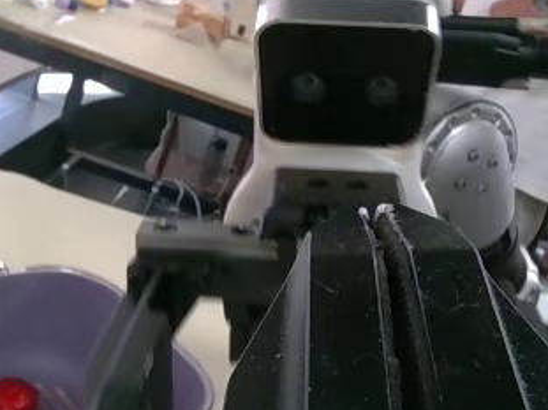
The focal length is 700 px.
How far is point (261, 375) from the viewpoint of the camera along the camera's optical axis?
6.7 cm

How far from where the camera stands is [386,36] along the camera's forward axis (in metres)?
0.15

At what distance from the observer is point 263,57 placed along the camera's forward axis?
0.526ft

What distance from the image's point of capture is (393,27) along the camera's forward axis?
0.497 feet

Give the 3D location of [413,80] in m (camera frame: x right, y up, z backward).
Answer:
(0.033, 0.030, -0.161)

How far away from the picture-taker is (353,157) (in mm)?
177

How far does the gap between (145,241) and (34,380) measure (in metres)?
0.28

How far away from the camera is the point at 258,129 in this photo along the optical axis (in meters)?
0.18

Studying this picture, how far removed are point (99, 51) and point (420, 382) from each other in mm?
1253

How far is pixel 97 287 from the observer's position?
0.41m

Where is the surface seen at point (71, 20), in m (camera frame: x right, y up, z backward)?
(-0.402, 0.369, -1.382)

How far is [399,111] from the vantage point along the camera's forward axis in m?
0.17

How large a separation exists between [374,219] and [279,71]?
83 mm

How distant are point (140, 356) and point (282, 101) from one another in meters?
0.07

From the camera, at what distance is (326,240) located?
8.0cm

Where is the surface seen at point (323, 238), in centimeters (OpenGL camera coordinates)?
(0.6, -0.4, -8.1)

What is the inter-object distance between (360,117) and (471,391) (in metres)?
0.12

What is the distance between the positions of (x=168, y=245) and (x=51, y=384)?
27.6cm
